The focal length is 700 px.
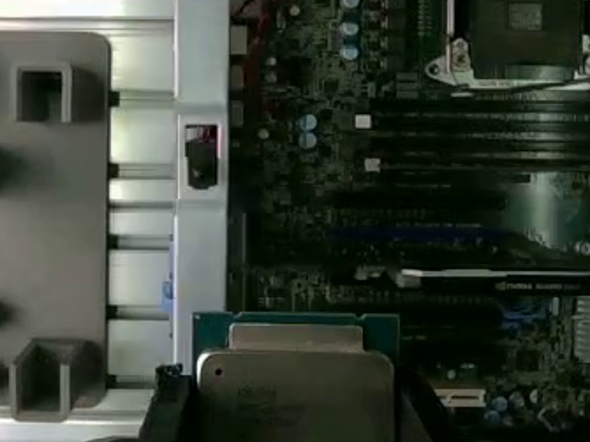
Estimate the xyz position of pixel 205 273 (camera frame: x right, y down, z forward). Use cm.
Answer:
(-2.8, 1.6, 21.6)

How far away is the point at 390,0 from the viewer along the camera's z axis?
347mm

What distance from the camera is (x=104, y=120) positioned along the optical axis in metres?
0.368

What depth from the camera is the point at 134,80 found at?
1.213ft

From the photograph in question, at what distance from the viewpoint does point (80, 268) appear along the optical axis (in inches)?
14.90

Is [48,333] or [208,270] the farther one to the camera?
[48,333]

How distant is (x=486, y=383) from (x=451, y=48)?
176 millimetres

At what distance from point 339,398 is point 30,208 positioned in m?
0.274

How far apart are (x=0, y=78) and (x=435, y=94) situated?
23.2 cm

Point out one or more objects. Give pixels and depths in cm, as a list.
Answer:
- cpu (296, 441): 14.9 cm

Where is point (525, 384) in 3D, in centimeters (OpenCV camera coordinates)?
(12.1, 8.6, 38.6)

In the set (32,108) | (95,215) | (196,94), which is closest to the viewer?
(196,94)

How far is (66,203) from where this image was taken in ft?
1.225

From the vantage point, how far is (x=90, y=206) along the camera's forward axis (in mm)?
374

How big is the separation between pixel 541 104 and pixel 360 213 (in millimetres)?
110

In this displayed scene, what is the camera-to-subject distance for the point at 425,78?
0.360 m

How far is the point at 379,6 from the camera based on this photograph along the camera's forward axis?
0.352m

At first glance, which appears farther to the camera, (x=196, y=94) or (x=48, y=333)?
(x=48, y=333)
